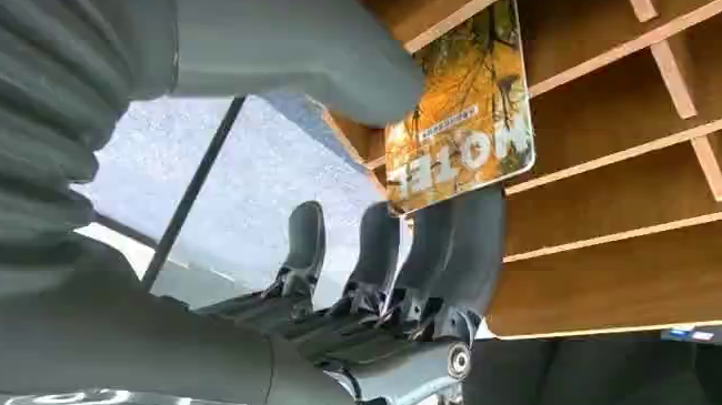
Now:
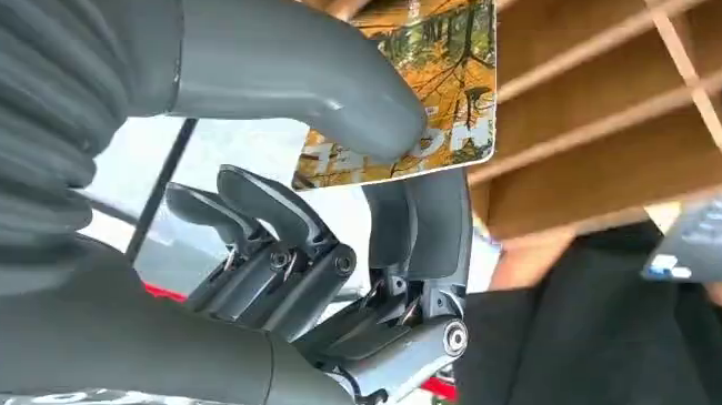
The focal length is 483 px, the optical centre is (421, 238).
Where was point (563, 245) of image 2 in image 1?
hidden
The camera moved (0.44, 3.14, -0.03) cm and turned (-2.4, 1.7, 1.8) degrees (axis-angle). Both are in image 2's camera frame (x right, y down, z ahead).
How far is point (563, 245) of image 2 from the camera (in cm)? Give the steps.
Same point in image 1: hidden, so can't triangulate
Depth ≈ 73.3 cm
